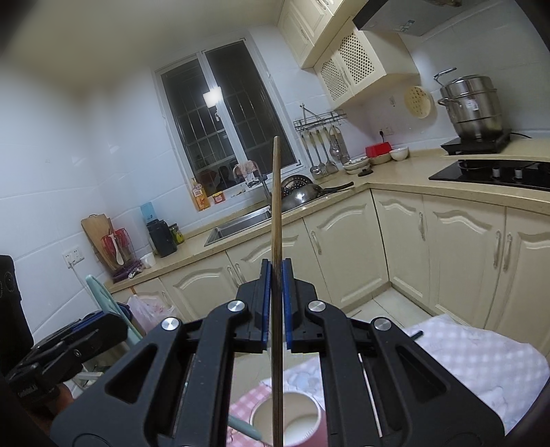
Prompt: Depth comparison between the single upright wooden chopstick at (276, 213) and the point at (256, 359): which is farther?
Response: point at (256, 359)

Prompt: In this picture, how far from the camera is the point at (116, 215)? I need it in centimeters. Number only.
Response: 125.0

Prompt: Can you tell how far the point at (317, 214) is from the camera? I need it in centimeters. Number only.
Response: 110.7

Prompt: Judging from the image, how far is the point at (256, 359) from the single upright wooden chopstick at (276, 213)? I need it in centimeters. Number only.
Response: 137.4

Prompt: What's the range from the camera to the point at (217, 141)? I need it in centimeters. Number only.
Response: 160.1

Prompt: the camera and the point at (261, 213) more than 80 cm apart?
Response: yes

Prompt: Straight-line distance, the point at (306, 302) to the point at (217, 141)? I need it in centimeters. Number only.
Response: 170.4

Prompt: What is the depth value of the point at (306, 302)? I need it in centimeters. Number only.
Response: 8.7

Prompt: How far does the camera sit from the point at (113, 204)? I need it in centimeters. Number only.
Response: 123.8

